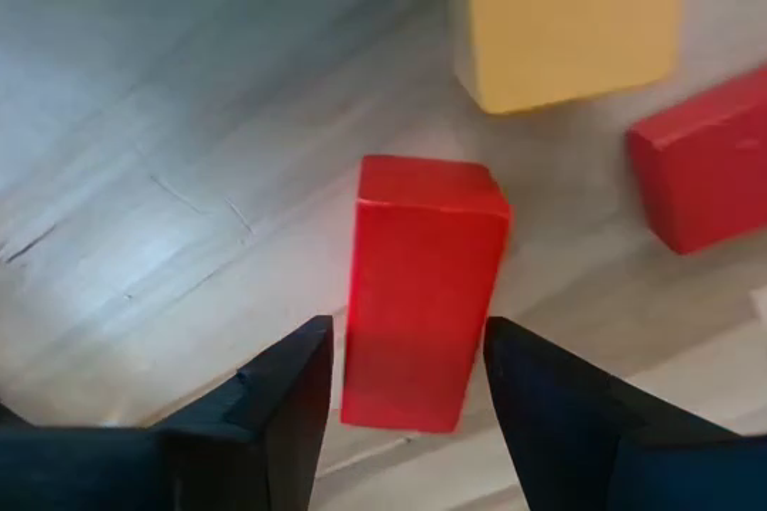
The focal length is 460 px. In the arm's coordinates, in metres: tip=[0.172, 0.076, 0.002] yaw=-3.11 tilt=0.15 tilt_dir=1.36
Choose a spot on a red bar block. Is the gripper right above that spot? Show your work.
Red bar block: at (418, 290)
Spot straight below the gripper: (417, 340)
Gap right in the picture ~ 0.000 m
Gap up in the picture ~ 0.019 m
Picture right, in the arm's axes = (cos(yaw), sin(yaw)) = (cos(-3.11), sin(-3.11)) = (-1.000, -0.032)
Picture up, in the arm's axes = (-sin(yaw), cos(yaw)) = (0.032, -1.000)
Move = gap right * picture right + gap up * picture up = 0.000 * (-1.000, -0.032) + 0.019 * (0.032, -1.000) = (0.001, -0.019) m
New position = tip + move = (0.172, 0.076) + (0.001, -0.019) = (0.173, 0.057) m
Distance to move = sqrt(0.001**2 + (-0.019)**2) = 0.019 m
Lined up (within 0.02 m)? 0.019 < 0.02, so yes
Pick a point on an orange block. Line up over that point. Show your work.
Orange block: at (571, 51)
Spot straight below the gripper: (417, 340)
Gap right in the picture ~ 0.020 m
Gap up in the picture ~ 0.063 m
Picture right, in the arm's axes = (cos(yaw), sin(yaw)) = (cos(-3.11), sin(-3.11)) = (-1.000, -0.032)
Picture up, in the arm's axes = (-sin(yaw), cos(yaw)) = (0.032, -1.000)
Move = gap right * picture right + gap up * picture up = 0.020 * (-1.000, -0.032) + 0.063 * (0.032, -1.000) = (-0.018, -0.064) m
New position = tip + move = (0.172, 0.076) + (-0.018, -0.064) = (0.154, 0.012) m
Distance to move = sqrt((-0.018)**2 + (-0.064)**2) = 0.066 m
Lined up before the move (within 0.02 m)? 0.066 >= 0.02, so no
